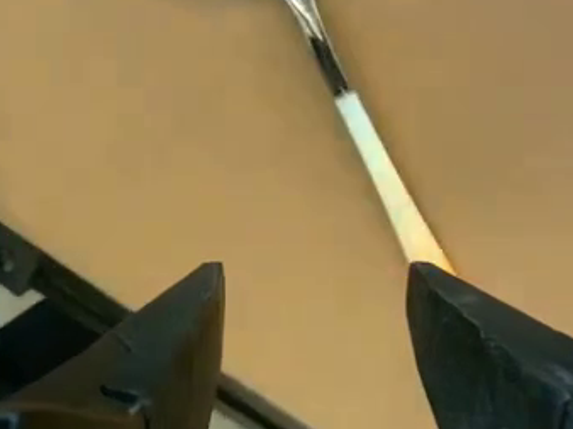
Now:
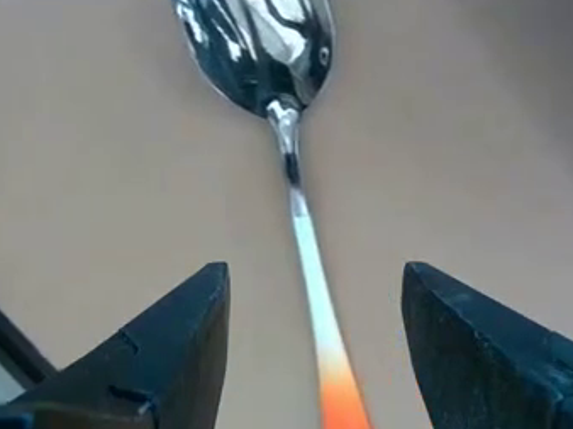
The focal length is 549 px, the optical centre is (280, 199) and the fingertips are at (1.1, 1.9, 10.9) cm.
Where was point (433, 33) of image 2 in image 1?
out of view
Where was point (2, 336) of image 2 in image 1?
[70, 291]
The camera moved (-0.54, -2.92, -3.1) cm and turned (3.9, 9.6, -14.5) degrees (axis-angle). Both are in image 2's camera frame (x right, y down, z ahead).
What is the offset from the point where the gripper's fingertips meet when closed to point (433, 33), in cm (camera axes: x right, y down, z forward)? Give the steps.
Match in image 1: out of view, so can't triangulate
Estimated depth ≈ 14.4 cm
Right of the camera = (x - centre x) · depth / focal length = (433 - 280) · 14.4 / 549 = 4.0 cm
Down from the camera = (y - centre y) · depth / focal length = (33 - 199) · 14.4 / 549 = -4.4 cm
Offset = (right, down, depth) - fingertips = (4.0, -4.4, 14.4) - (1.1, 1.9, 10.9) = (2.9, -6.3, 3.5) cm
If I closed now, would that point be between the fingertips? no
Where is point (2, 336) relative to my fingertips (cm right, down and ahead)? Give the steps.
Match in image 1: (70, 291)
Lens distortion: small
Corrected for the turn = (70, 291) rotated by (-3.9, -9.6, 14.5) degrees = (-70, 266)
Shift in x = -70 - 2 = -72 px
Pixels from centre = -70 - 280 = -350 px
Depth = (focal length · move right - pixels from centre · move ahead) / shift = (549 · (-0.54) - (-350) · (-3.1)) / (-72) = (-296.46 - 1085) / (-72) = -1381.46 / (-72) = 19.2 cm
Right of the camera = (x - centre x) · depth / focal length = (2 - 280) · 19.2 / 549 = -9.7 cm
Down from the camera = (y - centre y) · depth / focal length = (336 - 199) · 19.2 / 549 = 4.8 cm
Offset = (right, down, depth) - fingertips = (-9.7, 4.8, 19.2) - (1.1, 1.9, 10.9) = (-10.8, 2.9, 8.3) cm
If I closed now, would that point be between the fingertips? no
